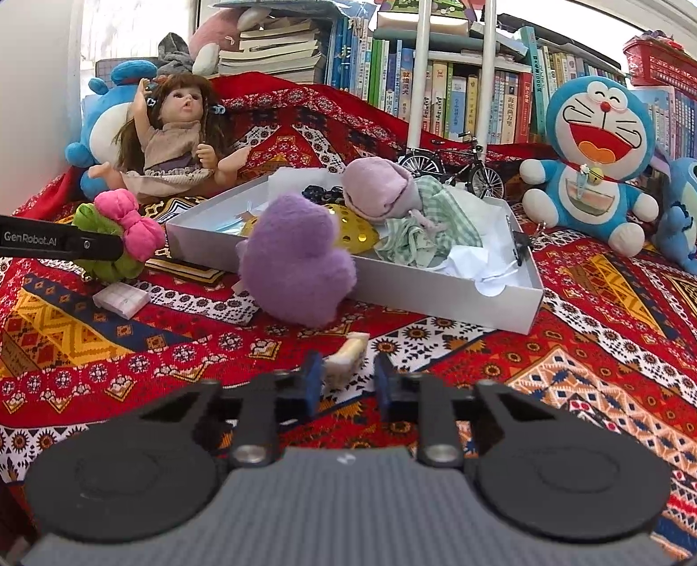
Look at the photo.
Q: Say the depth of the spot at pixel (410, 213). Measure in centimeters. Roughly is fine. Just the number.
A: 26
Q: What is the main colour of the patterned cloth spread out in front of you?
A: The patterned cloth is mainly red.
Q: How far away from the viewer does the spot near (443, 303) sit? Measure in centimeters. Roughly is fine. Just the number.
A: 21
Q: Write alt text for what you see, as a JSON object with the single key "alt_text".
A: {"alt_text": "A robot gripper over a patterned cloth, with a shallow tray of mixed items, a doll, plush toys and shelves of books behind."}
Q: How far does the purple plush near (297, 263) lie from the point of view of this shot? Measure in centimeters. Roughly is fine. Just the number.
A: 19
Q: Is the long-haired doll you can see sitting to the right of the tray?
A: No, the long-haired doll is sitting on the left side, behind the tray's left end.
